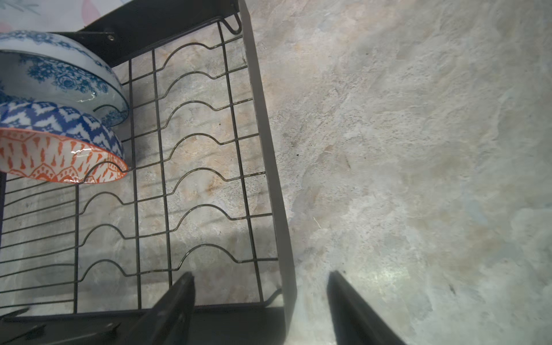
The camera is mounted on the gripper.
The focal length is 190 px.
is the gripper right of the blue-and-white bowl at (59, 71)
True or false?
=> True.
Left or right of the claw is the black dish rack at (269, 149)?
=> Right.
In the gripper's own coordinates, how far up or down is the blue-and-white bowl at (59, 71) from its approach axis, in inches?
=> 3.4 in up.
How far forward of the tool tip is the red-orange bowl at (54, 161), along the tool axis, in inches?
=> About 6.0 in.
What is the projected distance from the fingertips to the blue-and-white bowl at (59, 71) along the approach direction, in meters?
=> About 0.144 m.
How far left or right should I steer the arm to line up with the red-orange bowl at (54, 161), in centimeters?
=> 24.3 cm to the left.
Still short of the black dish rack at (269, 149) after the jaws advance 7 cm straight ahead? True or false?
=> True.
